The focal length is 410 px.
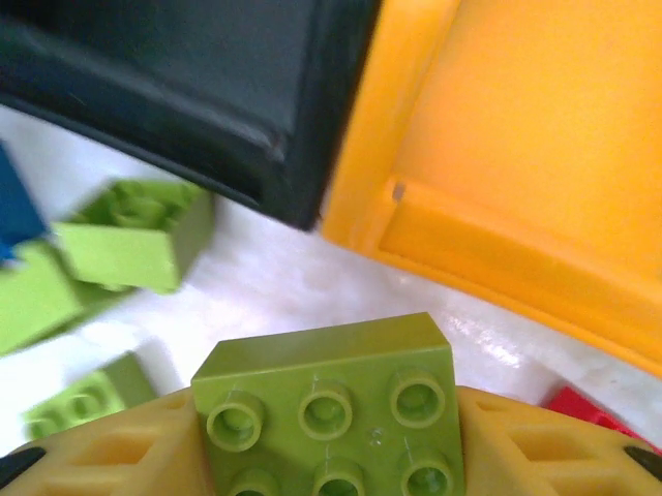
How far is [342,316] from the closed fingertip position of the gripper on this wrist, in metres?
0.049

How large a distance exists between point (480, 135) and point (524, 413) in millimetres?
91

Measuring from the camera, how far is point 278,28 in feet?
0.435

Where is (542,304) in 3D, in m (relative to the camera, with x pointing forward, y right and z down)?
(0.104, 0.054, 0.013)

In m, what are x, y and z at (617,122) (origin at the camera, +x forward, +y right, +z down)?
(0.131, 0.093, -0.042)

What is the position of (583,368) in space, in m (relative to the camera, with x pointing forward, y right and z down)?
(0.137, 0.086, 0.040)

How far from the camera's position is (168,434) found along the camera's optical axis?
0.223 ft

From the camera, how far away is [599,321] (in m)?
0.102

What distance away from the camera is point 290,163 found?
95 mm

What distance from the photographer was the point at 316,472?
0.075m

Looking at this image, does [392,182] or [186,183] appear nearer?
[392,182]

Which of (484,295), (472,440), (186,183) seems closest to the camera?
(472,440)

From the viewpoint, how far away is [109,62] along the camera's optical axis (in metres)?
0.097

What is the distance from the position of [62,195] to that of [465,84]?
144 millimetres

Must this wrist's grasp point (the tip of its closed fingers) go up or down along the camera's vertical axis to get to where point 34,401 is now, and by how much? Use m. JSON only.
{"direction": "down", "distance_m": 0.019}

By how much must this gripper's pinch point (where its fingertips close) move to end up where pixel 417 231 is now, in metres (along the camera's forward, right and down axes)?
(0.006, 0.020, -0.040)

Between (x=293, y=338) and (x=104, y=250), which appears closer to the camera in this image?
(x=293, y=338)

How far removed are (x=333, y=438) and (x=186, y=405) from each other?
30mm

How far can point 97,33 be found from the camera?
5.34 inches

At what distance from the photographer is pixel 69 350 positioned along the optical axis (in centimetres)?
14.6

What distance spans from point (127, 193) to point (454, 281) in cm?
10.1

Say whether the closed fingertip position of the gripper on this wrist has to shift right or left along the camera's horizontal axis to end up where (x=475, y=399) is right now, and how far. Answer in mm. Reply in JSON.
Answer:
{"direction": "right", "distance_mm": 28}

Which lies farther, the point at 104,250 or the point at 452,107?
the point at 452,107

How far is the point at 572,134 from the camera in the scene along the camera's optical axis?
0.132 m

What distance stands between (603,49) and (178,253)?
0.147 meters

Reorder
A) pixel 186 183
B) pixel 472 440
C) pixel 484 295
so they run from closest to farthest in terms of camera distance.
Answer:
pixel 472 440 < pixel 484 295 < pixel 186 183
